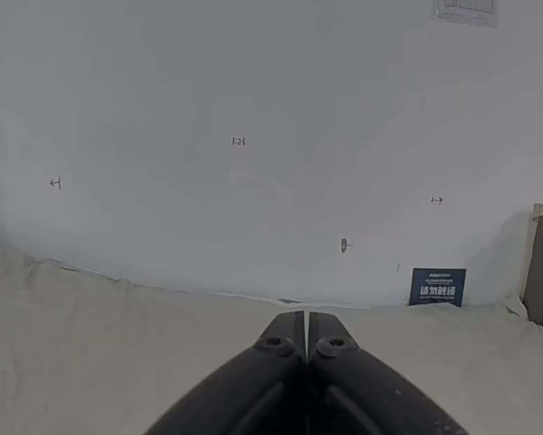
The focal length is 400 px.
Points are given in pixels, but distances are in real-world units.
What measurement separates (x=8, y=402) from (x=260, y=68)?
3.424 feet

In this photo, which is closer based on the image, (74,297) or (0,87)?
(74,297)

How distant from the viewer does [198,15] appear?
44.00 inches

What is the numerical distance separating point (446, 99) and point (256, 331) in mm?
853

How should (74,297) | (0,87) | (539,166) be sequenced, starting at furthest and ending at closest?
(0,87), (539,166), (74,297)

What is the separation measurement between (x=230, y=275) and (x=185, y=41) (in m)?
0.738

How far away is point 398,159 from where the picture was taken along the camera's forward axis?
1.133m

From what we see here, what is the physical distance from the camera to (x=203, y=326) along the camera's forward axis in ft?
3.238

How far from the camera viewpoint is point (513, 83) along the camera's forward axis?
3.436 ft

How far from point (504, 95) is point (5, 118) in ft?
5.709

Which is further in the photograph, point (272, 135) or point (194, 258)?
point (194, 258)

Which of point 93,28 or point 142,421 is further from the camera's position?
point 93,28

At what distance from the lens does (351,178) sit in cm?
115.7

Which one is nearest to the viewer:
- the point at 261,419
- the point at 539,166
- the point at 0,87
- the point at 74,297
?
the point at 261,419

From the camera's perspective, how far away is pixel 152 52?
115.4cm

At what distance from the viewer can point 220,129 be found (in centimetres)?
117.4

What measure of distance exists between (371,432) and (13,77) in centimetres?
160.4

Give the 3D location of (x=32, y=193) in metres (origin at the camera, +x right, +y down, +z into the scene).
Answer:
(-0.859, -0.052, 1.288)

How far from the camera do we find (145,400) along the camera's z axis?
664mm

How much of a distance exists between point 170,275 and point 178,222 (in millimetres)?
178

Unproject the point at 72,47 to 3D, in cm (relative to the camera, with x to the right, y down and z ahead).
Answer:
(-70.0, -54.5, 118.1)

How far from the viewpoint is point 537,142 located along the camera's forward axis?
107.2 centimetres

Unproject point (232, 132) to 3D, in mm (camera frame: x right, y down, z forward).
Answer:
(-118, -251, 1171)
